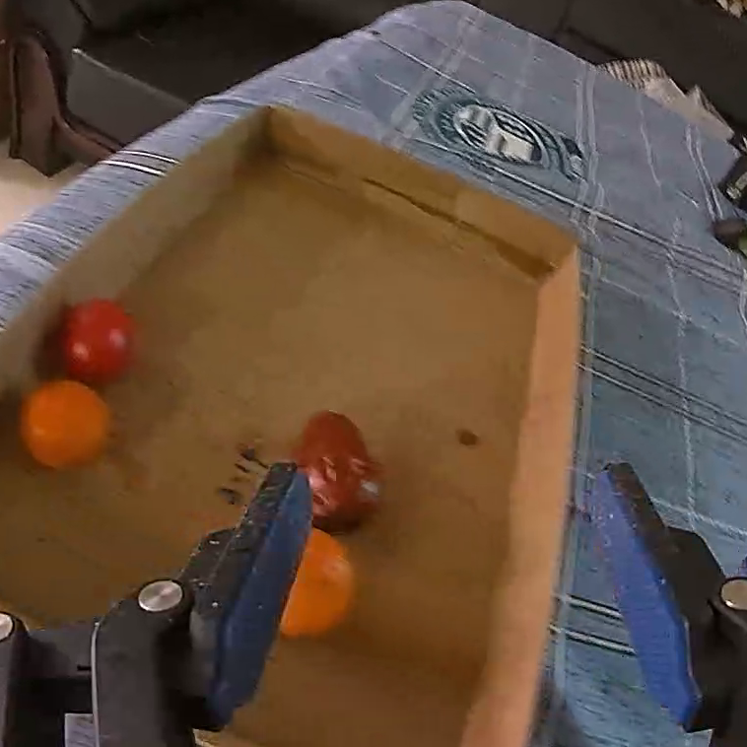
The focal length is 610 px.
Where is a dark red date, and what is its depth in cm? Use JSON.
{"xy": [339, 456], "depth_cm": 20.8}
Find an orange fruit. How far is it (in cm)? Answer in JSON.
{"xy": [65, 423], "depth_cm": 17.5}
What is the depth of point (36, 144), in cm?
120.1
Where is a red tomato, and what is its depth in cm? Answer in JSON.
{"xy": [99, 337], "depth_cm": 20.2}
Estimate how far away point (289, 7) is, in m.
1.347
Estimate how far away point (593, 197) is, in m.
0.475
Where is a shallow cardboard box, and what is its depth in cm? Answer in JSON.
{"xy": [560, 400], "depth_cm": 26.5}
